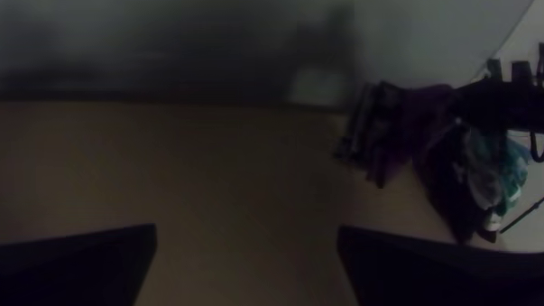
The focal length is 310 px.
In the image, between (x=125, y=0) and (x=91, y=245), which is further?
(x=125, y=0)

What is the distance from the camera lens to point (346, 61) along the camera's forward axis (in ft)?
2.476

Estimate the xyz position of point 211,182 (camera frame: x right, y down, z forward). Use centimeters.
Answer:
(-8.6, 4.2, 43.6)

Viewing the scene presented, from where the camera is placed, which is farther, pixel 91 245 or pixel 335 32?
pixel 335 32

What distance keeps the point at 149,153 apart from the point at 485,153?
703 millimetres

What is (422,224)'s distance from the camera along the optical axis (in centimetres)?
58.5

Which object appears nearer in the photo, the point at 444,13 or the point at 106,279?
the point at 106,279

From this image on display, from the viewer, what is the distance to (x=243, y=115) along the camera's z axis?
563mm

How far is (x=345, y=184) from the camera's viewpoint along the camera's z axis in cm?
55.8

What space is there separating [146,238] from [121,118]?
0.399 meters

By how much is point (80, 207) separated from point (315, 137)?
441 mm

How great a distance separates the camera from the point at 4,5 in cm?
31.6

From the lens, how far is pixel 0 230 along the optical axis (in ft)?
0.819

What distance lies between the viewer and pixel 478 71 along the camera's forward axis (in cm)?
104.7

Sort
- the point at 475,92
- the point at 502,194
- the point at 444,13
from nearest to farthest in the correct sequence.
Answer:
the point at 475,92 < the point at 502,194 < the point at 444,13

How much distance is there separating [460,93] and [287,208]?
307 mm

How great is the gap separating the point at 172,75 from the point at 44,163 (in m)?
0.332

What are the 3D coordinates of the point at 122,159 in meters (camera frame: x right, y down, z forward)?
(-0.206, 0.009, 0.396)

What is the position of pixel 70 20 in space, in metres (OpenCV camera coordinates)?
(-0.331, -0.225, 0.406)

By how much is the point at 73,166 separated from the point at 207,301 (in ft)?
0.809

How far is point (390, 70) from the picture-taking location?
848mm

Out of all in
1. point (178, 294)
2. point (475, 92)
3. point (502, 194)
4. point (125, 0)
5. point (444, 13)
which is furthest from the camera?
point (444, 13)

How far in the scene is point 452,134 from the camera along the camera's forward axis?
0.660 meters
